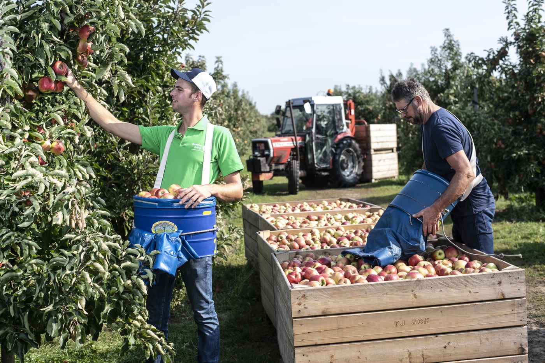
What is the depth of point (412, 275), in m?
2.914
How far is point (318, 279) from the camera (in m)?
2.959
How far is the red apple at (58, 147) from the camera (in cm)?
238.1
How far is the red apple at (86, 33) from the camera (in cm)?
254.1
